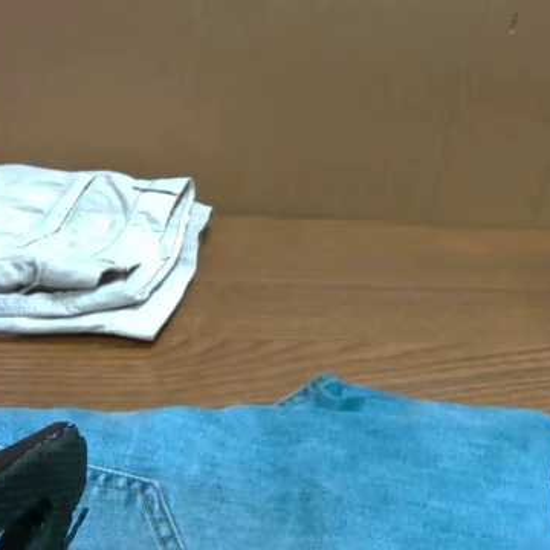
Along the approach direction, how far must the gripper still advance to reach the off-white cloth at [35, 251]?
Around 31cm forward.

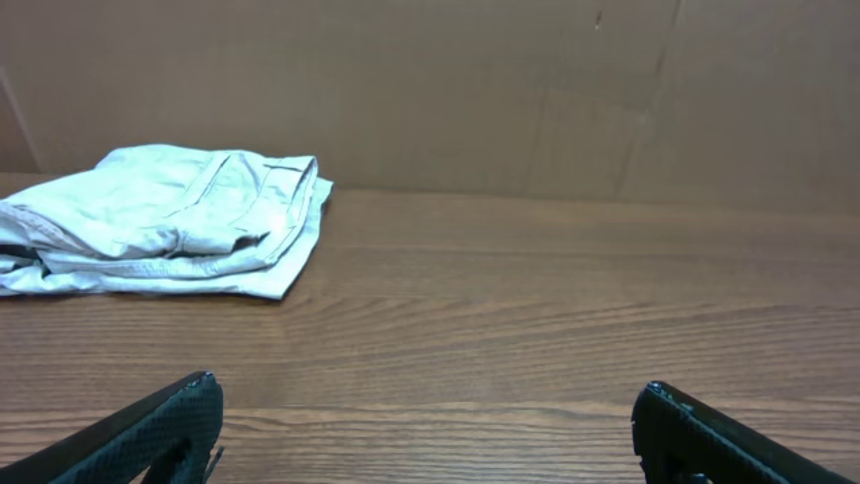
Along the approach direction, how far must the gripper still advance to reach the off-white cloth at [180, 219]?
Around 31cm forward.

